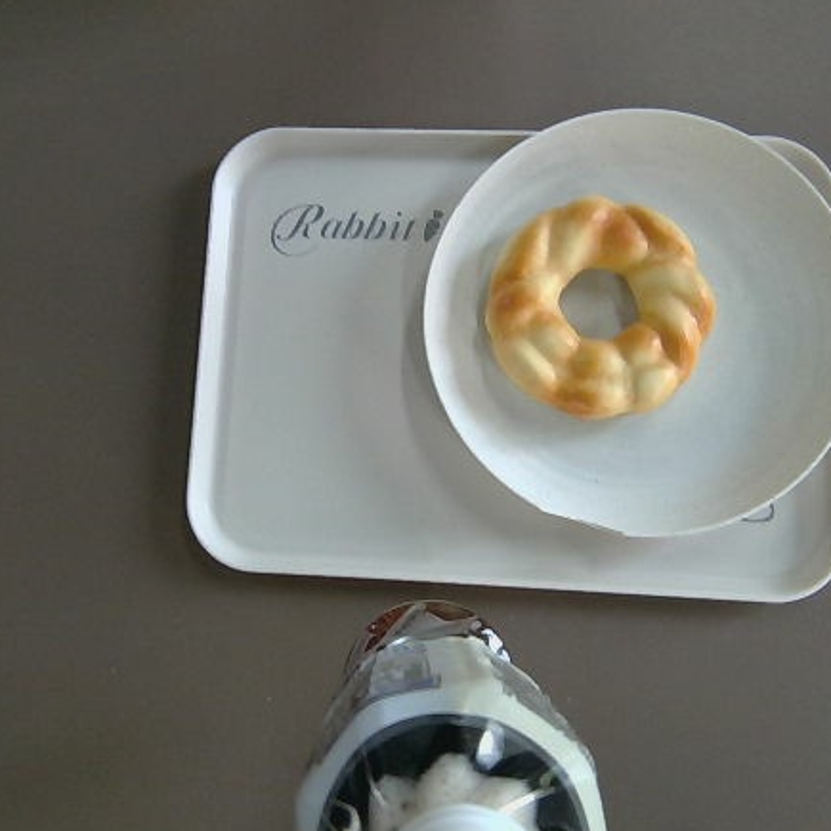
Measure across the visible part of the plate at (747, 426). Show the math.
Actual size ≈ 19.8 cm
Edge pixels: (591, 525), (701, 117)
Apparent size = √((701 − 591)² + (525 − 117)²) = 423 px
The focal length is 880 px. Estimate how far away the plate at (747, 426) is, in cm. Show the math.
Distance from the camera = focal length × actual size ÷ apparent size = 880 × 19.8 ÷ 423 = 41.2 cm
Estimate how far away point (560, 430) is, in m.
0.42
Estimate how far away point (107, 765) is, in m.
0.42
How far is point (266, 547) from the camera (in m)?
0.43
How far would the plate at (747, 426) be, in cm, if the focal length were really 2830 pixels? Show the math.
Distance from the camera = focal length × actual size ÷ apparent size = 2830 × 19.8 ÷ 423 = 132.5 cm
